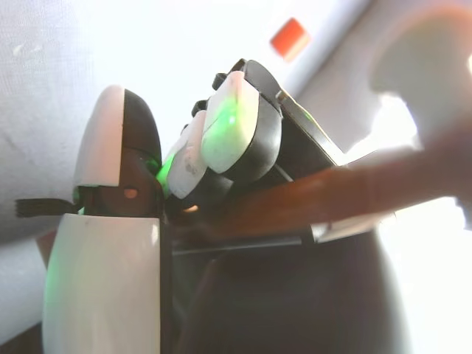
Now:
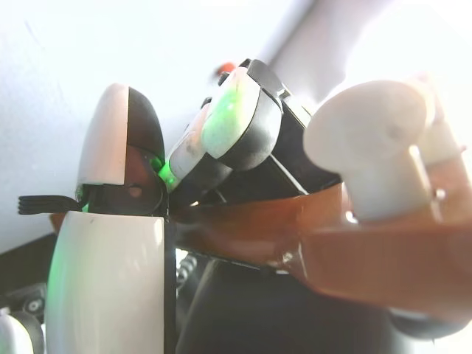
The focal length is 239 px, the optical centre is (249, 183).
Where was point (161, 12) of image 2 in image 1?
[176, 100]
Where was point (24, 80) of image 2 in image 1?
[8, 199]
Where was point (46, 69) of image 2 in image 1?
[36, 182]
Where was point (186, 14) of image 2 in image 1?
[203, 96]
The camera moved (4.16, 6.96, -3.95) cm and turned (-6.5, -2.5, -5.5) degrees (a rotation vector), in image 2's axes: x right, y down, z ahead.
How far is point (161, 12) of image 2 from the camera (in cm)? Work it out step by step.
Match in image 1: (176, 100)
Lens distortion: small
Without the rotation = (176, 100) rotated by (6.5, 2.5, 5.5) degrees = (194, 63)
Shift in y = 63 - 12 = 51 px
Pixels from centre = 63 - 183 = -120 px
Depth = (focal length · move down - pixels from centre · move ahead) / shift = (239 · 6.96 - (-120) · (-3.95)) / 51 = (1663.44 - 474) / 51 = 1189.44 / 51 = 23.3 cm
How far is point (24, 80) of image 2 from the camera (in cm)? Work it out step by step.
Match in image 1: (8, 199)
Lens distortion: too large to triangulate
Depth ≈ 21.1 cm
